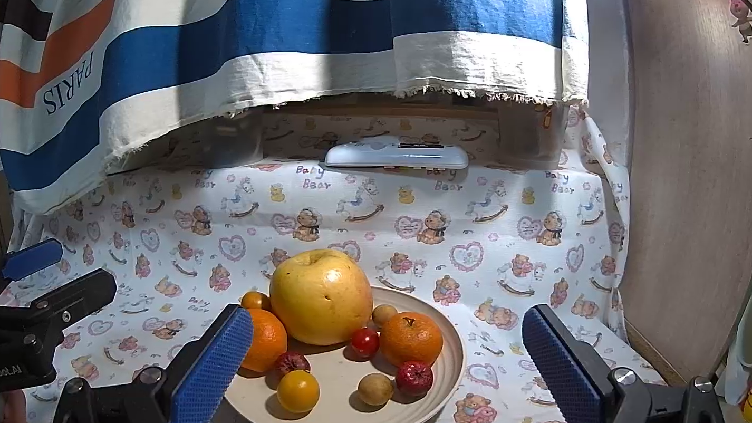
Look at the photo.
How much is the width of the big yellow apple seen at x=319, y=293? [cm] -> 8.3cm
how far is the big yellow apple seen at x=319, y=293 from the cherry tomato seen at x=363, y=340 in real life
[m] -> 0.052m
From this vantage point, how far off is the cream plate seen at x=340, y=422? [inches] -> 7.1in
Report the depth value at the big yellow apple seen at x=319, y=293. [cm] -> 23.6cm
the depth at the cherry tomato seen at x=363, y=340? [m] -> 0.242m
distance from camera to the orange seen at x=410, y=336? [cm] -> 22.9cm
